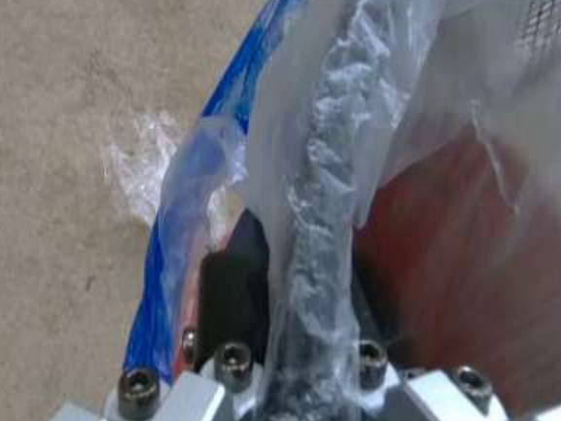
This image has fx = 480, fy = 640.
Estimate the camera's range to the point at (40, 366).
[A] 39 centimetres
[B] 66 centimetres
A
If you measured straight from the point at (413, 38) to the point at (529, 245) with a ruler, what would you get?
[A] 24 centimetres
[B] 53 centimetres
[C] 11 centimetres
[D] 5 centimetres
C
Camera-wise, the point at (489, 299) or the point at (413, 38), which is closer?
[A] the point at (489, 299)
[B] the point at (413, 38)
B
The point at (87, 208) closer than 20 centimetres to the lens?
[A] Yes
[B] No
B
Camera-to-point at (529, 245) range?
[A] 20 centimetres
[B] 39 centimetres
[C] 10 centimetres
A
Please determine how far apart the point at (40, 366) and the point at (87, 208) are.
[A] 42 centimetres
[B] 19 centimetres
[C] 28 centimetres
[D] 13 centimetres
D
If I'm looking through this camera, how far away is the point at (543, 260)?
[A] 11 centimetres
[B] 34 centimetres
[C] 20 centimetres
C
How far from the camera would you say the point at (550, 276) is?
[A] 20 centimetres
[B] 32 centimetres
A
